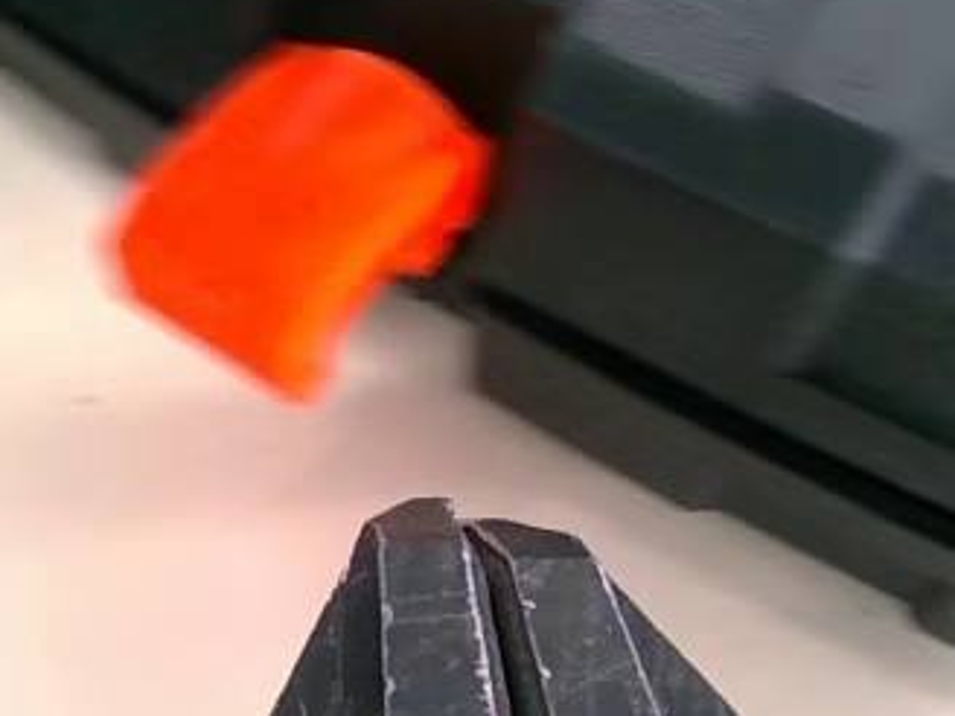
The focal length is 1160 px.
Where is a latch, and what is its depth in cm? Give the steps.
Pixel: (304, 208)
Endpoints: (183, 335), (418, 73)
Size in the image = √((418 − 183)² + (335 − 73)²) = 352 px
Real size ≈ 3.9 cm
Distance from the camera = focal length × real size / size in the image = 1160 × 3.9 / 352 = 12.9 cm
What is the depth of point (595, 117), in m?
0.120
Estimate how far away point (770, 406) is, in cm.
13.4
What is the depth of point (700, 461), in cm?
15.5
